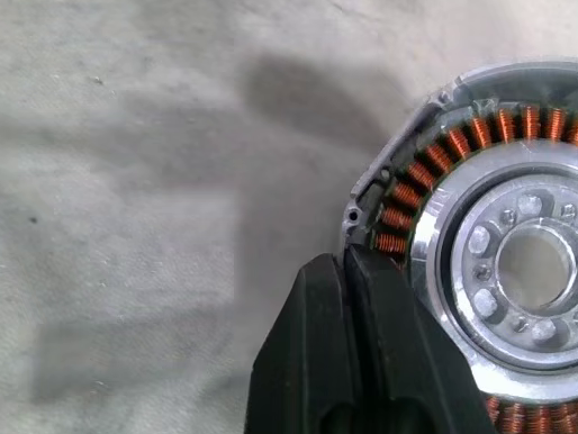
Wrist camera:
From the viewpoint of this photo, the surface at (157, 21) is 12 centimetres away.
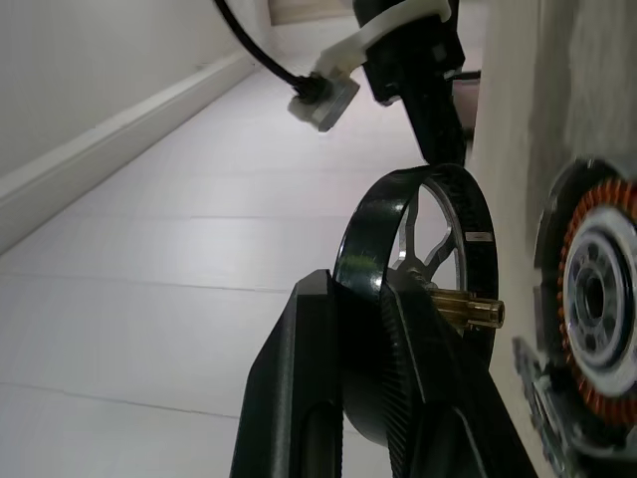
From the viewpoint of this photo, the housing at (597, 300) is 13 centimetres away.
